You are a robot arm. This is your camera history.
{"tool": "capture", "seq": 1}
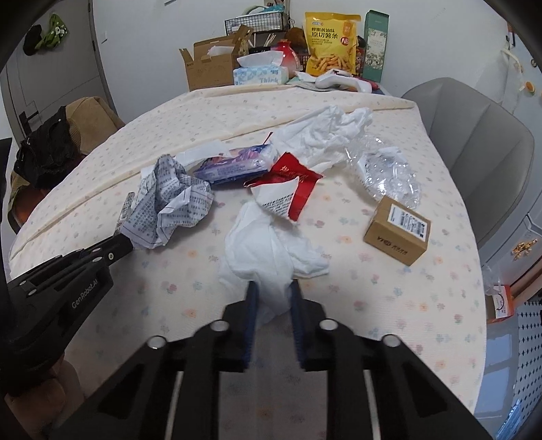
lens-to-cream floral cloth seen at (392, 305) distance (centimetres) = 11.9
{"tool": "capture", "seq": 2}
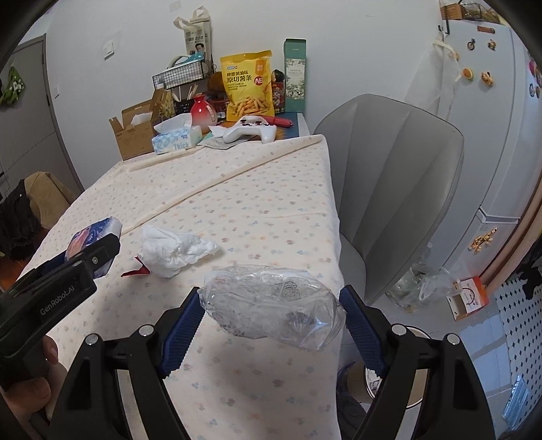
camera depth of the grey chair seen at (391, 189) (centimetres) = 48.1
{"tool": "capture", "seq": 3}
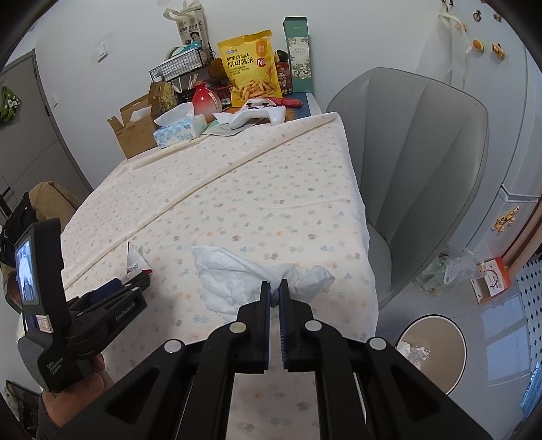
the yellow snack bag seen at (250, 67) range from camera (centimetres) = 59.7
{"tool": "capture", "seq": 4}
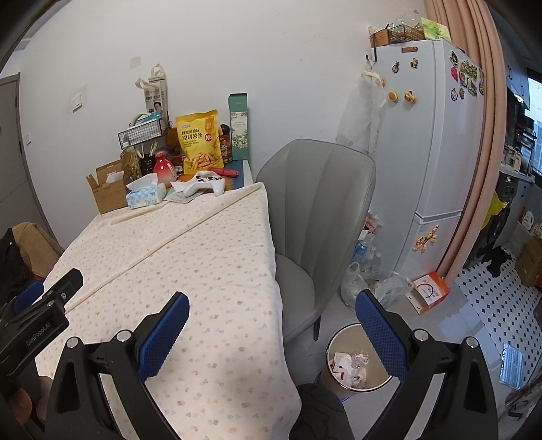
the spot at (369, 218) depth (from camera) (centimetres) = 121.5
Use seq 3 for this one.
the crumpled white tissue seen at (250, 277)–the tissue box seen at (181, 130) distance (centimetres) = 51.5
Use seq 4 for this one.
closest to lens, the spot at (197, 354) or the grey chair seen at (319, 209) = spot at (197, 354)
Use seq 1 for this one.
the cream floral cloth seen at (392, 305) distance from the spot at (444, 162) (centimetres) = 58.6
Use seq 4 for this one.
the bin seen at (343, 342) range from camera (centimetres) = 63.3
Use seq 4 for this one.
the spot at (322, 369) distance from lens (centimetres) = 79.8
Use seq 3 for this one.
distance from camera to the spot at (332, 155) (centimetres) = 35.9
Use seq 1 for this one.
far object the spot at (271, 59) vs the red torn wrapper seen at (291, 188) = spot at (271, 59)
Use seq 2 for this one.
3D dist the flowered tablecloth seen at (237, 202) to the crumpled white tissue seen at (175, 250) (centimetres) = 14.7
